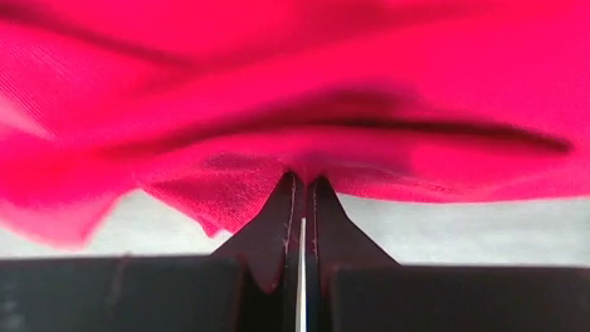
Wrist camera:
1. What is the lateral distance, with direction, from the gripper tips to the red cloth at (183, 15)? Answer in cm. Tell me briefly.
Measured left/right from the fingertips, the red cloth at (183, 15) sits 3.3 centimeters left.
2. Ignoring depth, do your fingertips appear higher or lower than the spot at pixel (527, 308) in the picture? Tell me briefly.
The fingertips are higher in the picture.
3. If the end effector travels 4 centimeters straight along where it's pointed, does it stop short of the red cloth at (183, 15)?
No
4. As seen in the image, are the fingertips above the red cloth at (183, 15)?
No.
